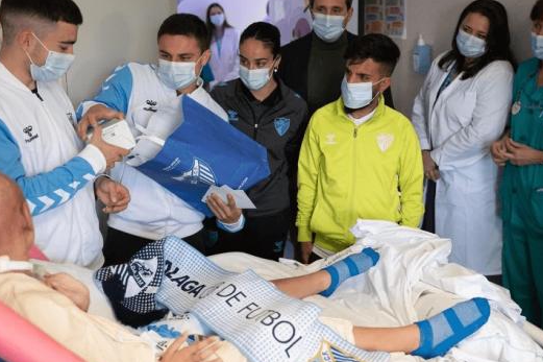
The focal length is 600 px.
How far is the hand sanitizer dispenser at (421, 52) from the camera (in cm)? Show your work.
Opposite edges: (421, 34), (421, 74)
True size ≈ 25.8 cm
Size in the image = 74 - 34 = 40 px
Distance = focal length × true size / size in the image = 600 × 25.8 / 40 = 387.0 cm
